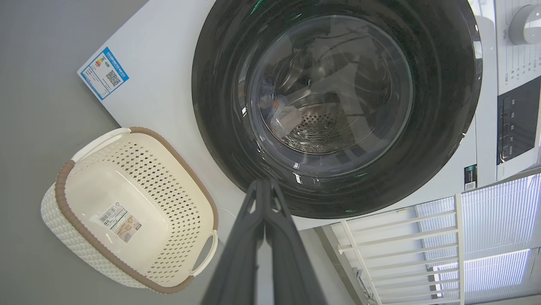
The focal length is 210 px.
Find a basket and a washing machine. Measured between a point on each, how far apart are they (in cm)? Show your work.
Basket: pixel (139, 165), depth ≈ 43.9 cm
Washing machine: pixel (169, 85), depth ≈ 37.3 cm
Difference in the image plane ≈ 18.0 cm
Depth difference = 43.9 - 37.3 = 6.6 cm
Total distance = √(difference in the image plane² + depth difference²) = √(18.0² + 6.6²) = 19.2 cm
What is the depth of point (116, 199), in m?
0.414
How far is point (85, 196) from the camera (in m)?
0.367
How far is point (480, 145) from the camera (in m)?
0.338
